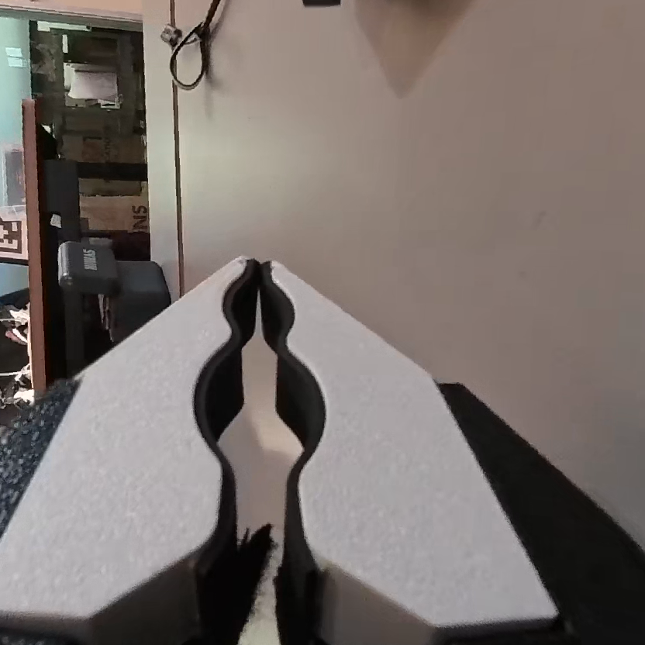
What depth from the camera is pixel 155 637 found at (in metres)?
0.07

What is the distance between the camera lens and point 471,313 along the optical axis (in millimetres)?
146

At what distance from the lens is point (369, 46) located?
0.19 meters

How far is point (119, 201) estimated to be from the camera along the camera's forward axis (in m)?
3.95

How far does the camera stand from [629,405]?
0.11 meters

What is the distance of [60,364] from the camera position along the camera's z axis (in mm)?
1662

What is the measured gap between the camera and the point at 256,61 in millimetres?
289
